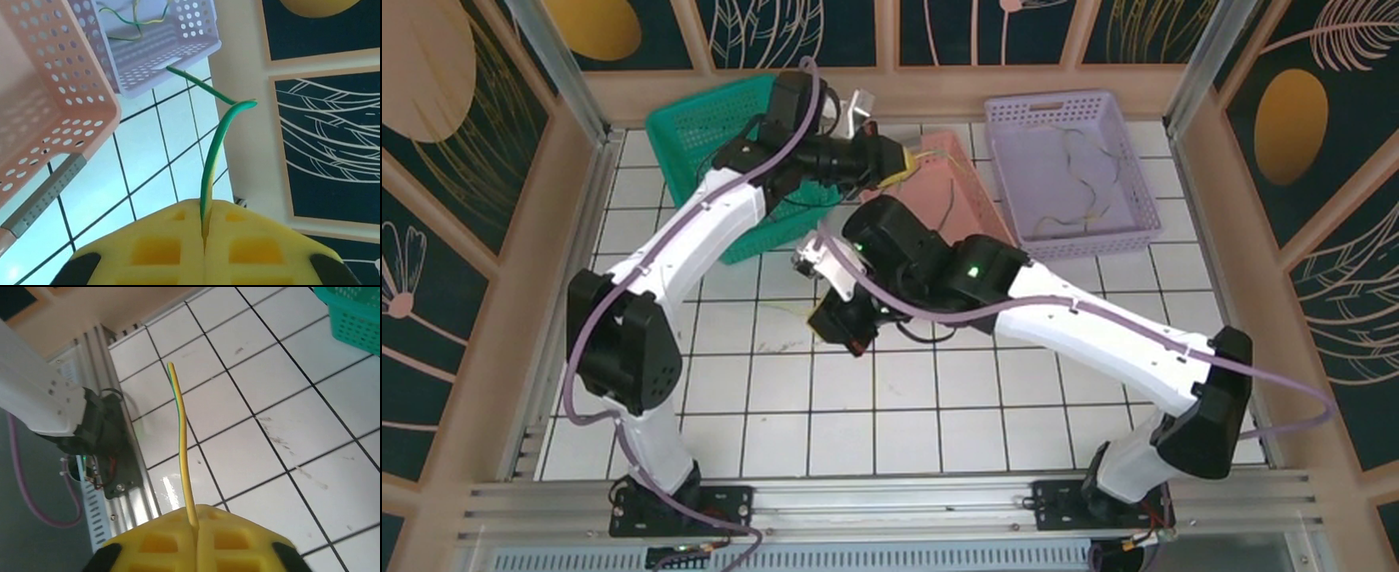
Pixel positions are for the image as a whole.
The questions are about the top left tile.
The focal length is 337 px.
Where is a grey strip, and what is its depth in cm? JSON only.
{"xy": [49, 196], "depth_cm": 26.2}
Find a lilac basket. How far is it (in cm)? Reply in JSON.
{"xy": [151, 56], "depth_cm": 50.3}
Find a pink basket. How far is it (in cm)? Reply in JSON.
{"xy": [57, 40], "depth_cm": 31.4}
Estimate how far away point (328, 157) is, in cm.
67.9
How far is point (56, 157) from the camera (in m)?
0.36
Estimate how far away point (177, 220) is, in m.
0.08
